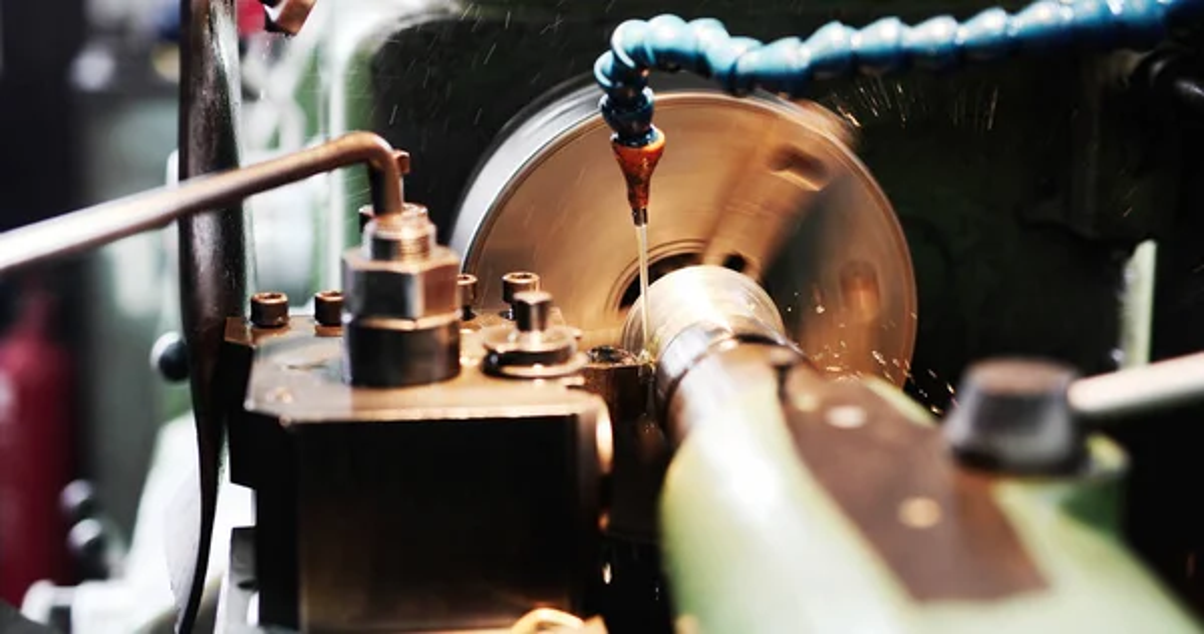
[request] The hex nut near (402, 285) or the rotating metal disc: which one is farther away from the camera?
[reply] The rotating metal disc
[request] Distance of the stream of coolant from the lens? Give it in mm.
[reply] Approximately 960 mm
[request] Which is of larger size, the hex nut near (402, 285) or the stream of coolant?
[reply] The stream of coolant
